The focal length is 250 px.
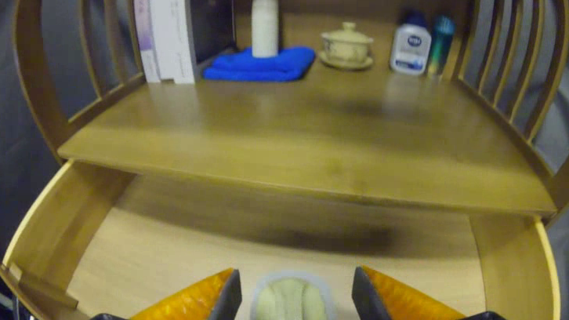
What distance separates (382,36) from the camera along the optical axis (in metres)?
0.362

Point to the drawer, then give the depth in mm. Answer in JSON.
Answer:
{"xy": [121, 239], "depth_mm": 250}

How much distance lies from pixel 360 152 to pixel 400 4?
0.346 metres

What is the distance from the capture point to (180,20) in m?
0.259

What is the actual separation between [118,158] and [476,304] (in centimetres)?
39.2

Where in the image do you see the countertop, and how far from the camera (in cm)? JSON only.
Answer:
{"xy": [302, 137], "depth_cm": 20.8}

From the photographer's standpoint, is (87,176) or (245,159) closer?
(245,159)

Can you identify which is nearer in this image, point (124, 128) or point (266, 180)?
point (266, 180)

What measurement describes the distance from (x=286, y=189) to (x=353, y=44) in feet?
0.923

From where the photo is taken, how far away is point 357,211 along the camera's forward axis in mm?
282

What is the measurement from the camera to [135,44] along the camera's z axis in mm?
293

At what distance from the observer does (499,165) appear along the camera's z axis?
6.76 inches

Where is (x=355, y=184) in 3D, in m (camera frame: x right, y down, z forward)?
(0.047, 0.018, 0.162)

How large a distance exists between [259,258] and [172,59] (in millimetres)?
315

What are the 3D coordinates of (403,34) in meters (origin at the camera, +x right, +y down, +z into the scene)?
(0.186, -0.236, 0.326)

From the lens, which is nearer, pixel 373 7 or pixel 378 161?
pixel 378 161

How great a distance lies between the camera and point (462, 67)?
334mm

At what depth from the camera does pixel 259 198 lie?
306 millimetres

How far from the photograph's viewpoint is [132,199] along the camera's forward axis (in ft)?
1.004
